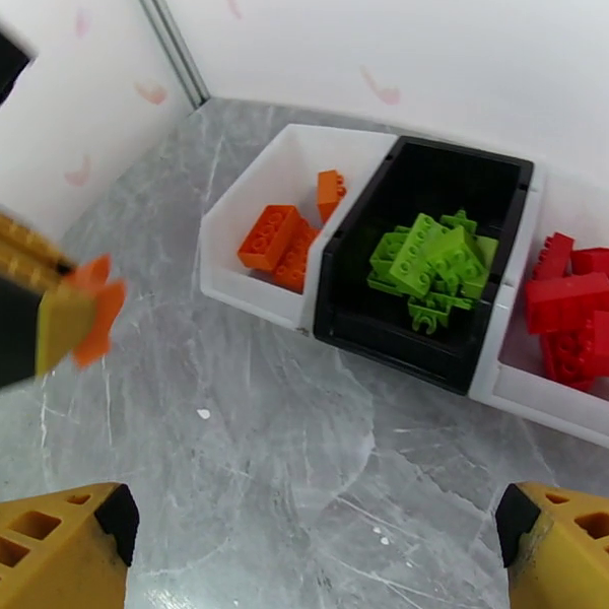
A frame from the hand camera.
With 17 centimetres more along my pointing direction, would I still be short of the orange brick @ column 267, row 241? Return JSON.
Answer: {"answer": true}
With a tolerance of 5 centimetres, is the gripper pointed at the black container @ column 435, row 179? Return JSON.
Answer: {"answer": false}
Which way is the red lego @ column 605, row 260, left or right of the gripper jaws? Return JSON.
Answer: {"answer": "right"}
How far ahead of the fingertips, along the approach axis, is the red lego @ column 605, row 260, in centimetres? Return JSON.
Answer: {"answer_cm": 18.4}
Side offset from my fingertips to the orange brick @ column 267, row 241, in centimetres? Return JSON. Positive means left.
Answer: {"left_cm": 4.0}
